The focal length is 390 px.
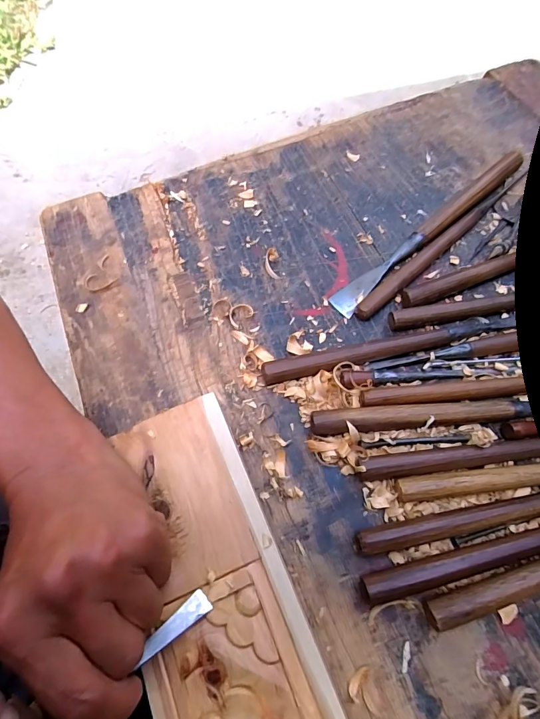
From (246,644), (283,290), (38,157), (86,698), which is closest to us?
(86,698)

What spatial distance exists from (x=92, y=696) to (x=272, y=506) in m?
0.143

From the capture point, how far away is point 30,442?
0.237m

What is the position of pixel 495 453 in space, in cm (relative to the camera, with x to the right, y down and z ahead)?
(16.4, 6.8, 28.2)

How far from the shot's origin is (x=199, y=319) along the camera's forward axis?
0.343 meters

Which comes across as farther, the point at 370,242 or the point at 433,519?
the point at 370,242

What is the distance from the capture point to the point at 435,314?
1.088 ft

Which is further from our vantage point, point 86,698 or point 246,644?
point 246,644

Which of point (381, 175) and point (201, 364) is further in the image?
point (381, 175)

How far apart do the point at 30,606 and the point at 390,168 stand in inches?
18.26

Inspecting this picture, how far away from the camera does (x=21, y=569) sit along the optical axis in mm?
176

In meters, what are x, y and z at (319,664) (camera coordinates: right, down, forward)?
(0.028, 0.175, 0.222)

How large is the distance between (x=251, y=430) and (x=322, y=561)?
0.104 meters

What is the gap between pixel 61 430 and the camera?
0.246 meters

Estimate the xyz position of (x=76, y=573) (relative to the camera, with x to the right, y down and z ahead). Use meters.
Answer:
(-0.087, 0.096, 0.174)

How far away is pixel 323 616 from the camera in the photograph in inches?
9.90

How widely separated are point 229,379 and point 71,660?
0.645 ft

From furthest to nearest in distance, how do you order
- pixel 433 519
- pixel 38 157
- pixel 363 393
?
pixel 38 157
pixel 363 393
pixel 433 519

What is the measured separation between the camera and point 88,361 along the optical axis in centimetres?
33.2

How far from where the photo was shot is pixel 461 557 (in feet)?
0.823

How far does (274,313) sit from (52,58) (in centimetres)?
142.1

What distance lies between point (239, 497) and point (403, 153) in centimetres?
39.6

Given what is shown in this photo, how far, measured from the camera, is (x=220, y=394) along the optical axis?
316 millimetres
